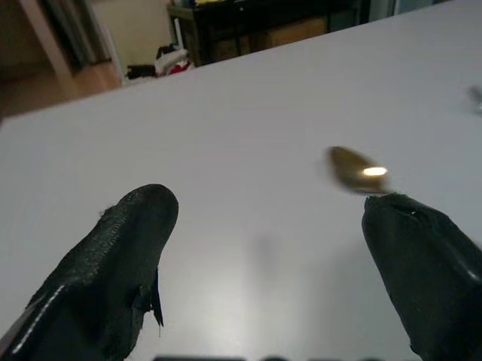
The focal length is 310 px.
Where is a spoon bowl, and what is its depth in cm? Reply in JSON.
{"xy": [354, 166], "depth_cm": 23.9}
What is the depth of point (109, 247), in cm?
6.5
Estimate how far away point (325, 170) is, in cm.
28.3
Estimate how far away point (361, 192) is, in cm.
24.7
